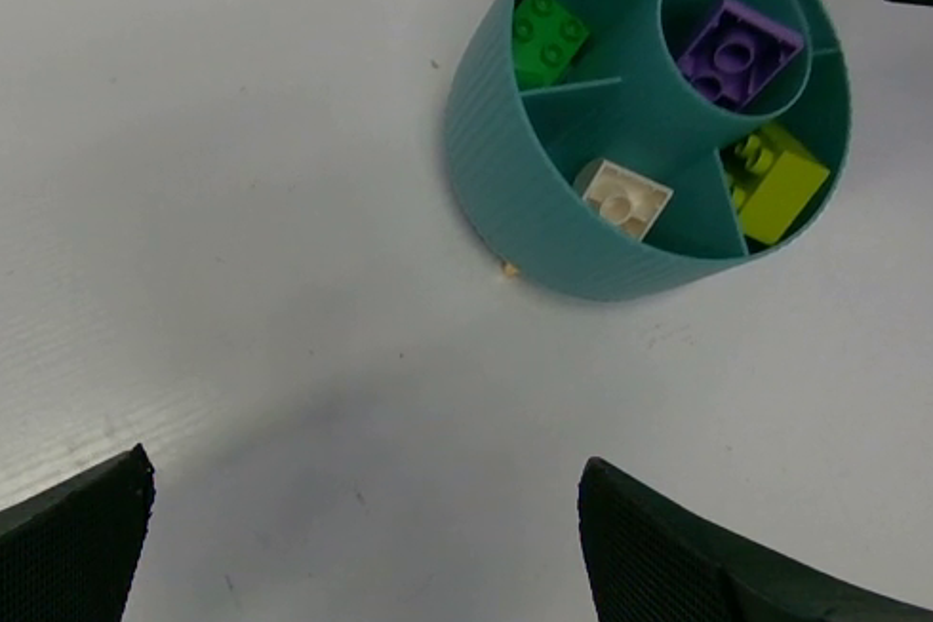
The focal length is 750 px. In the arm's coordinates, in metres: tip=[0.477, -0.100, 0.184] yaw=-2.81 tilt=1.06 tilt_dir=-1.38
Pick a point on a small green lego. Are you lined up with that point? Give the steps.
Small green lego: at (547, 33)
Going straight down, the gripper lands at: (280, 486)
Gap right in the image ≈ 0.100 m
Gap up in the image ≈ 0.189 m
Image right, in the arm's axes = (cos(yaw), sin(yaw)) = (cos(-2.81), sin(-2.81)) = (-0.946, -0.326)
Image up, in the arm's axes = (-sin(yaw), cos(yaw)) = (0.326, -0.946)
Move = gap right × image right + gap up × image up = 0.100 × (-0.946, -0.326) + 0.189 × (0.326, -0.946) = (-0.033, -0.211) m
Target = tip + move = (0.477, -0.100) + (-0.033, -0.211) = (0.444, -0.311) m
Length of the move = √((-0.033)² + (-0.211)²) = 0.214 m
Lined up (within 0.02 m)? 0.214 ≥ 0.02, so no
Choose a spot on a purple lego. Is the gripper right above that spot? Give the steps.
Purple lego: at (741, 50)
Going straight down, the gripper lands at: (280, 486)
Gap right in the image ≈ 0.147 m
Gap up in the image ≈ 0.153 m
Image right, in the arm's axes = (cos(yaw), sin(yaw)) = (cos(-2.81), sin(-2.81)) = (-0.946, -0.326)
Image up, in the arm's axes = (-sin(yaw), cos(yaw)) = (0.326, -0.946)
Move = gap right × image right + gap up × image up = 0.147 × (-0.946, -0.326) + 0.153 × (0.326, -0.946) = (-0.089, -0.193) m
Target = tip + move = (0.477, -0.100) + (-0.089, -0.193) = (0.388, -0.293) m
Length of the move = √((-0.089)² + (-0.193)²) = 0.213 m
Lined up (within 0.02 m)? 0.213 ≥ 0.02, so no
